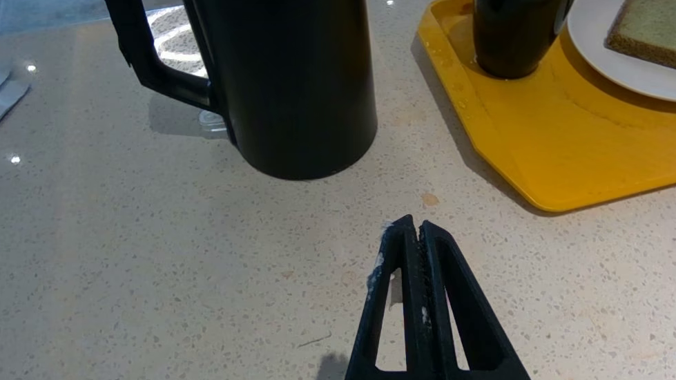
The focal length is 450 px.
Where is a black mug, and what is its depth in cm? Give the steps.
Location: (517, 23)
Opposite edges: (474, 38), (555, 38)
Span in pixels = 555 - 474 = 81 px
Actual span ≈ 7.5 cm
Distance from the camera = focal length × actual span / span in pixels = 450 × 7.5 / 81 = 41.7 cm
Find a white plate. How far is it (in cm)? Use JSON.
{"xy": [652, 79], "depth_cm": 44.2}
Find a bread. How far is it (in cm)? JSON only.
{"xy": [668, 31], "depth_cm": 45.1}
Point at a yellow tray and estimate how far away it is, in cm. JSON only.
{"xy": [587, 144], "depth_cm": 41.3}
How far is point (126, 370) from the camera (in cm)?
31.3
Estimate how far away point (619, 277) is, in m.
0.35
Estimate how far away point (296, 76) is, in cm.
30.9
